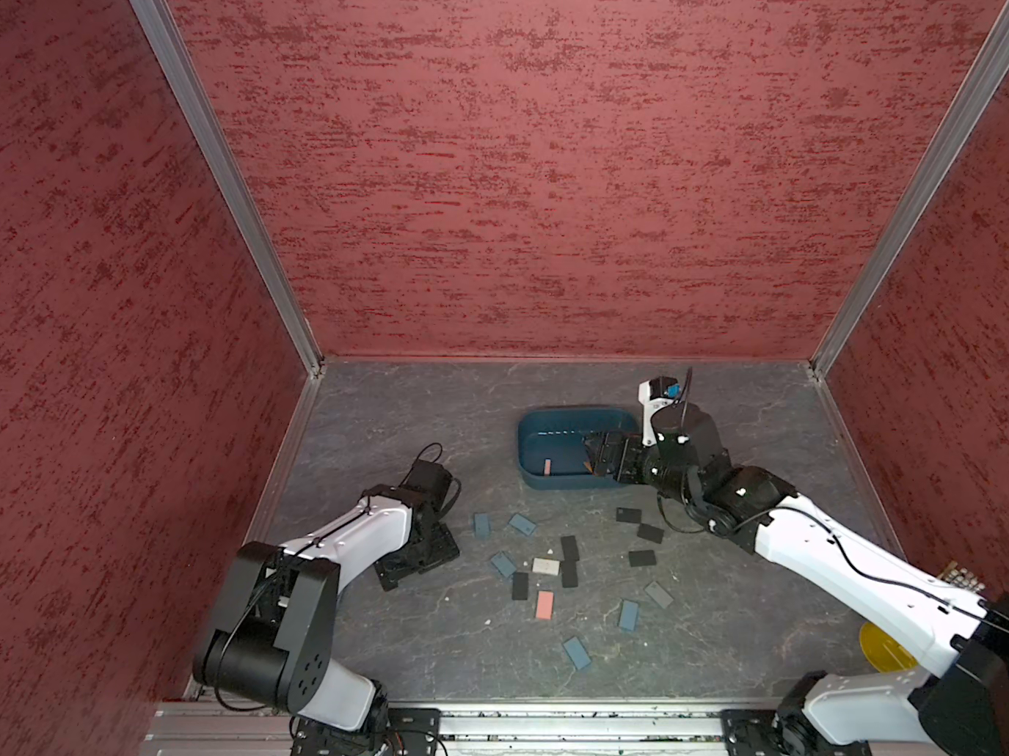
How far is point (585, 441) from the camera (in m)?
0.771
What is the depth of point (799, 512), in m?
0.519
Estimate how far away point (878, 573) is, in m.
0.468
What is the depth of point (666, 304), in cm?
112.6
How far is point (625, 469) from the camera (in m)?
0.698
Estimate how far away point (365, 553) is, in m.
0.567
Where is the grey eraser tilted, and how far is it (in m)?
(653, 589), 0.891 m
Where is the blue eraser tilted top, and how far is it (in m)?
(521, 523), 0.969 m
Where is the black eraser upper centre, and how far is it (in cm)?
(569, 543), 94.8 cm
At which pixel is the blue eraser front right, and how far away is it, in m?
(629, 611), 0.866 m
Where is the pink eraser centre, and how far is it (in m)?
(545, 599), 0.881 m
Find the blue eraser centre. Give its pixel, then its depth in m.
(503, 565), 0.917 m
